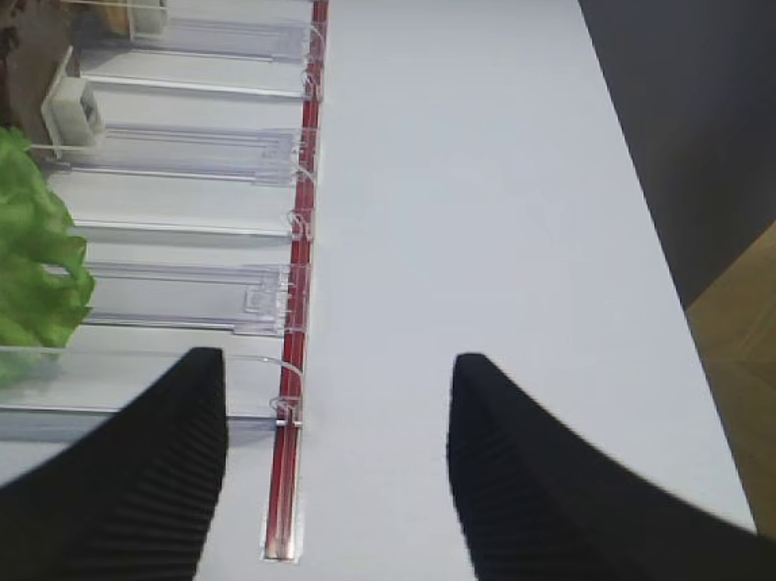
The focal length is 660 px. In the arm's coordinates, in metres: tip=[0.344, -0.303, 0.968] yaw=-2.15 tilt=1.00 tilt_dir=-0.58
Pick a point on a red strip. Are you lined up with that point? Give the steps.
Red strip: pixel (304, 215)
Where the gripper would land, going straight down: (340, 567)
Error right in the picture: about -0.021 m
Error up in the picture: about 0.181 m
Picture right, in the arm's axes = (cos(yaw), sin(yaw)) = (cos(-2.15), sin(-2.15)) = (-0.547, -0.837)
Picture up, in the arm's axes = (-sin(yaw), cos(yaw)) = (0.837, -0.547)
Move = error right * picture right + error up * picture up = -0.021 * (-0.547, -0.837) + 0.181 * (0.837, -0.547) = (0.163, -0.081) m
New position = tip + move = (0.344, -0.303) + (0.163, -0.081) = (0.507, -0.384) m
Distance to move = sqrt(0.163^2 + (-0.081)^2) = 0.182 m
Lined up (within 0.02 m)? 0.182 >= 0.02, so no
